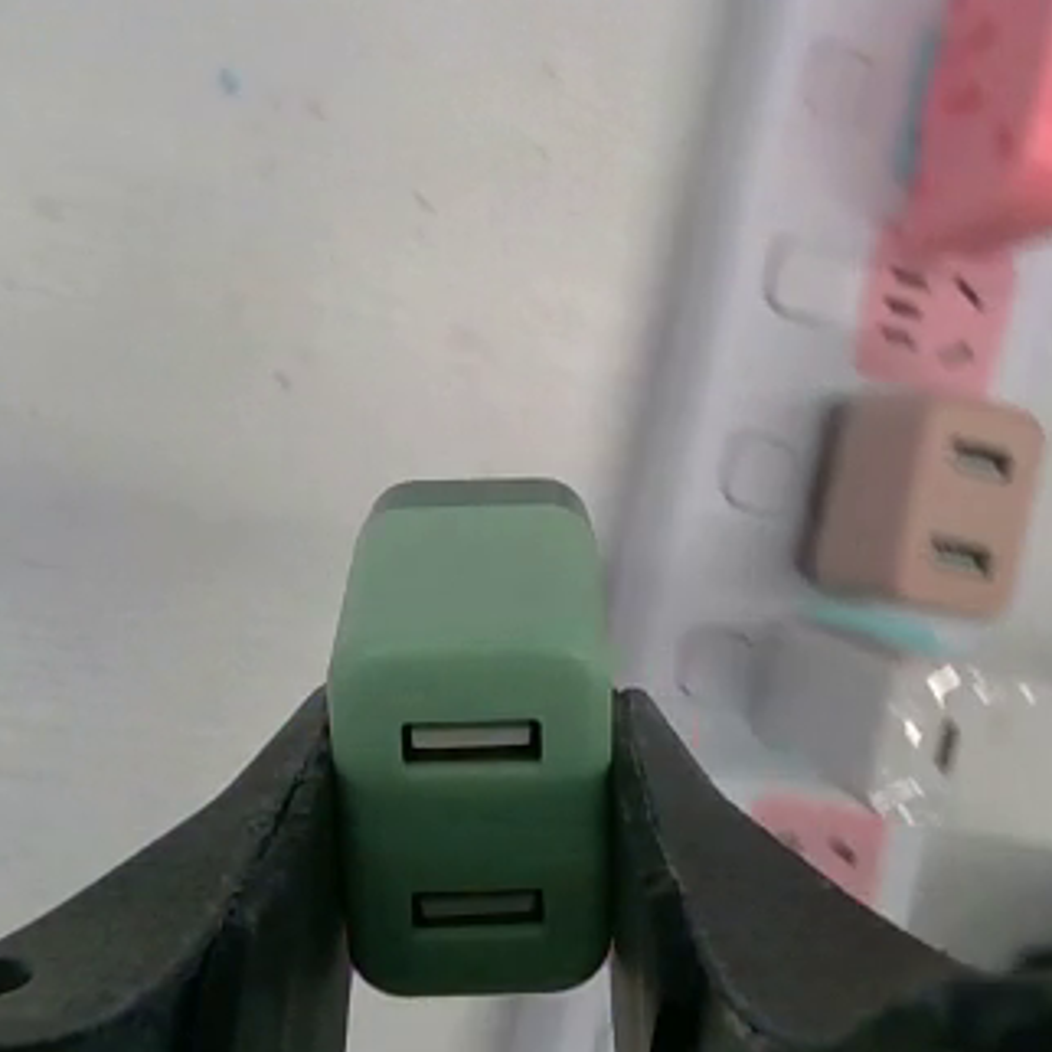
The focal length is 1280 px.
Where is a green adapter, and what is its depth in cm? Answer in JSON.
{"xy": [472, 668], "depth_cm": 11.8}
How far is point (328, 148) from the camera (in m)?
0.273
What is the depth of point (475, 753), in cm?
11.9
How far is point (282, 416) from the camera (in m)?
0.275
